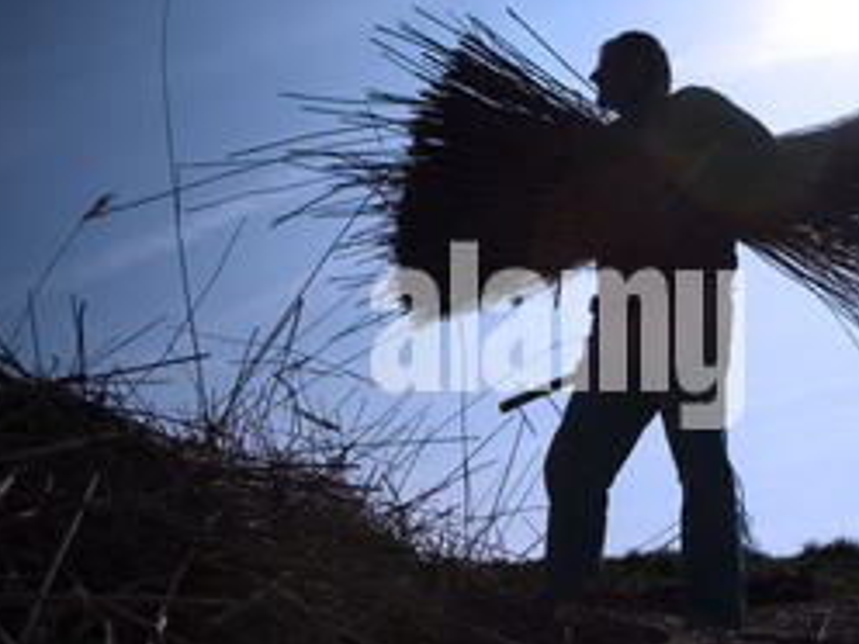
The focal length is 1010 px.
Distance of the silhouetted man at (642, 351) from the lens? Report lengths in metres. 3.00 metres.
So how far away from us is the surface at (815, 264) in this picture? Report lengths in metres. 3.10 metres.
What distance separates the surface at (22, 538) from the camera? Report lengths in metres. 1.45 metres.
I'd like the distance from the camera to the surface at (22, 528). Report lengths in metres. 1.43 metres.
